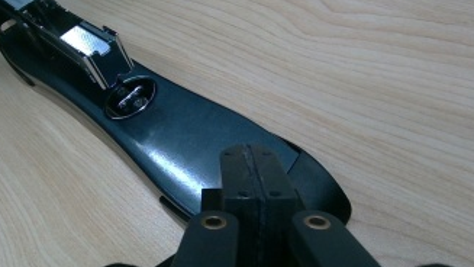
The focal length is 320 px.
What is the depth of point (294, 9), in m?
0.19
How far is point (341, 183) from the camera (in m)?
0.13
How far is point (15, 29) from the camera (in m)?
0.20
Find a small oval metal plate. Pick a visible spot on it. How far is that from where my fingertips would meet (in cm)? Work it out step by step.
Where the fingertips would meet: pixel (243, 169), depth ~ 11.2 cm
Small oval metal plate: pixel (129, 99), depth ~ 15.3 cm
Ahead = object depth - fingertip depth = 15.3 - 11.2 = 4.1 cm
Right of the fingertips ~ -5.2 cm
Down from the fingertips ~ -3.1 cm
Straight-line distance = sqrt(ahead**2 + right**2 + down**2) = sqrt(4.1**2 + (-5.2)**2 + (-3.1)**2) = 7.3 cm
